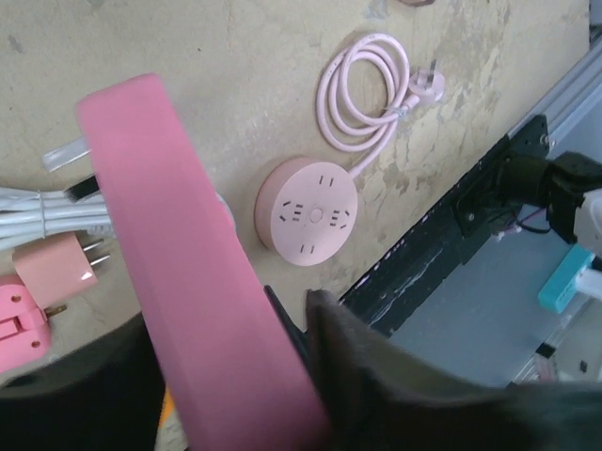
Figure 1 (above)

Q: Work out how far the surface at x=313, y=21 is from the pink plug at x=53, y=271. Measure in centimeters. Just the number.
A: 28.8
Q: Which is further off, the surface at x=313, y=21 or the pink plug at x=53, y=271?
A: surface at x=313, y=21
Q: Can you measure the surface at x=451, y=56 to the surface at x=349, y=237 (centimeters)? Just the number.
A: 23.1
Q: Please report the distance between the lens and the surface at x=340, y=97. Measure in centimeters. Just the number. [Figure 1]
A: 39.1
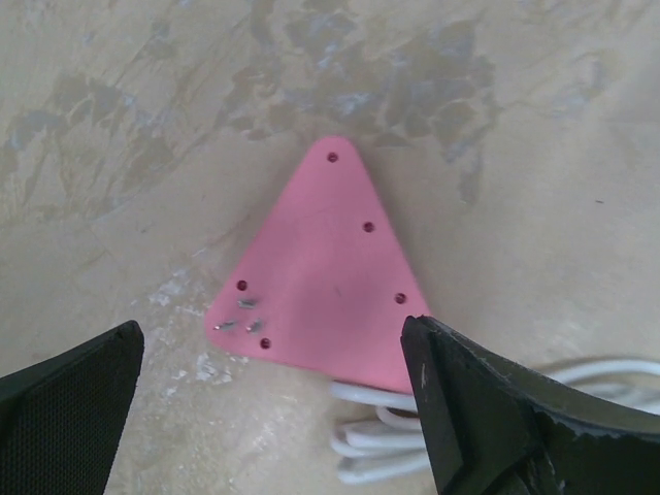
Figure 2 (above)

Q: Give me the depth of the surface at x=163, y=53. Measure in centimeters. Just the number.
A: 28.7
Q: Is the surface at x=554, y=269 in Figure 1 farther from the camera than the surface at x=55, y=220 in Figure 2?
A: yes
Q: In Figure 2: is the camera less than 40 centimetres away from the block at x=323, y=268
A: yes
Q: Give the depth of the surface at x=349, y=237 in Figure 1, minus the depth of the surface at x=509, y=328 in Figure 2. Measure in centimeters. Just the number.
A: 18.8
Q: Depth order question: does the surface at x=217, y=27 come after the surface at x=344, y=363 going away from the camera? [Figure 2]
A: yes
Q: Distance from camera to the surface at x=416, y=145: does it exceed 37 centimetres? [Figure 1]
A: yes
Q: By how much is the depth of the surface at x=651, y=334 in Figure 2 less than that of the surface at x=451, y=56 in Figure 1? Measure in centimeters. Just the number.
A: 19.6
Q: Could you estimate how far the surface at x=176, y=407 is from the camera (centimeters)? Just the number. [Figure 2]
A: 26.8
